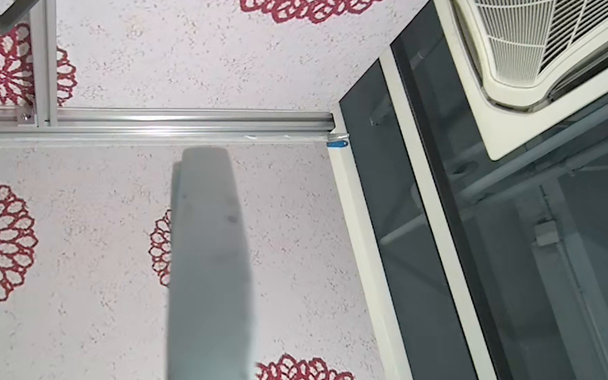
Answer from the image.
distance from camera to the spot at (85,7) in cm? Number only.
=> 56.9
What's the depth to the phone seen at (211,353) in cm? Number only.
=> 5.7
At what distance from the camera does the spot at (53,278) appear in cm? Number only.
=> 62.9
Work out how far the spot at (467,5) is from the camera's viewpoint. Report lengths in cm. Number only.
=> 221.2
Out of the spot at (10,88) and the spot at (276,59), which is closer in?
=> spot at (10,88)
